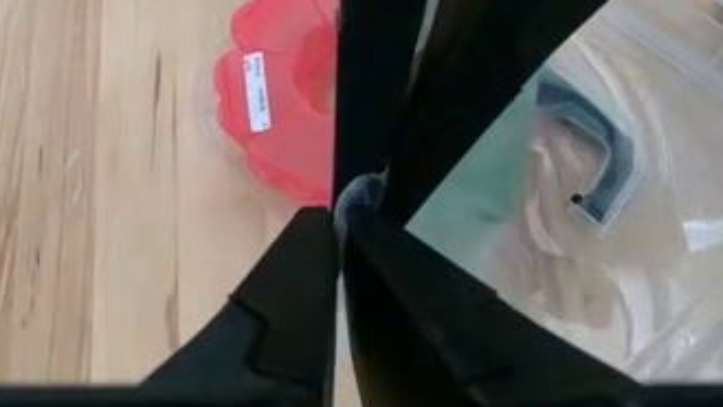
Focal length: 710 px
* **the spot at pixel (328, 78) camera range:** 0.330 m.
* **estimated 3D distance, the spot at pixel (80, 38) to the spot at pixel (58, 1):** 0.032 m.
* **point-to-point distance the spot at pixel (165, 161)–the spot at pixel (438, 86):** 0.274 m.
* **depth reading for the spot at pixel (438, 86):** 0.104 m.
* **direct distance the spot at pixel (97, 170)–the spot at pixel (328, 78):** 0.132 m.
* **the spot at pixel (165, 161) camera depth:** 0.355 m.
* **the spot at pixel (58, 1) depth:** 0.390 m.
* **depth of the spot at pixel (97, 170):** 0.358 m.
